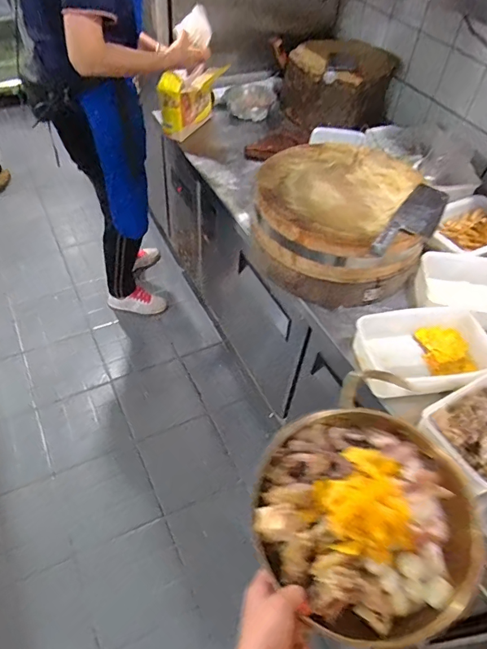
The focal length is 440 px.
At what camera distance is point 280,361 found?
4.832 feet

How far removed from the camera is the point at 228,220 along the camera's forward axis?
4.468 feet

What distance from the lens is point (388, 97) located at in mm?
1635

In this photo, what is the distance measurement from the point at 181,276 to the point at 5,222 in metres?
0.973

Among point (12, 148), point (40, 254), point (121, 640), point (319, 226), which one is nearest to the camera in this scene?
point (319, 226)

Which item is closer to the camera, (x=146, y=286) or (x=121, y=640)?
(x=121, y=640)

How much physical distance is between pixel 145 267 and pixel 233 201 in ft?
3.030

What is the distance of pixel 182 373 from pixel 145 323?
28.5cm

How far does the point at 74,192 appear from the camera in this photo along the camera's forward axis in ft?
7.978

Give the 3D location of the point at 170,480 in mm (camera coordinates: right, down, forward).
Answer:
(-258, 552, 1505)

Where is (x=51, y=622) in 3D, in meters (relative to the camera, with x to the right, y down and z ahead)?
(-0.566, 0.876, 1.210)

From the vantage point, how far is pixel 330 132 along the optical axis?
1.465 m

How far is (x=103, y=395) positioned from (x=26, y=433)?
30.8cm

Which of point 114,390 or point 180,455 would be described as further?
point 114,390

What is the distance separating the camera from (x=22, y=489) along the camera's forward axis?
4.738 ft

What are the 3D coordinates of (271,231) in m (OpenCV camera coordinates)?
(0.064, -0.214, 1.056)

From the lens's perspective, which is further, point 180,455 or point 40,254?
point 40,254

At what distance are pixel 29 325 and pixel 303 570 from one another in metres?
1.749

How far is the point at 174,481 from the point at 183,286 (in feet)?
3.271

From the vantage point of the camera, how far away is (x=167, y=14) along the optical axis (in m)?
1.492

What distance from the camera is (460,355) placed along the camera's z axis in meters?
0.966

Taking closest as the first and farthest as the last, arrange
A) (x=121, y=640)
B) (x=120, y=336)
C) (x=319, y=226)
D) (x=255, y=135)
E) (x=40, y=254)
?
(x=319, y=226), (x=121, y=640), (x=255, y=135), (x=120, y=336), (x=40, y=254)

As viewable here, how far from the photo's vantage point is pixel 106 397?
169.3 centimetres
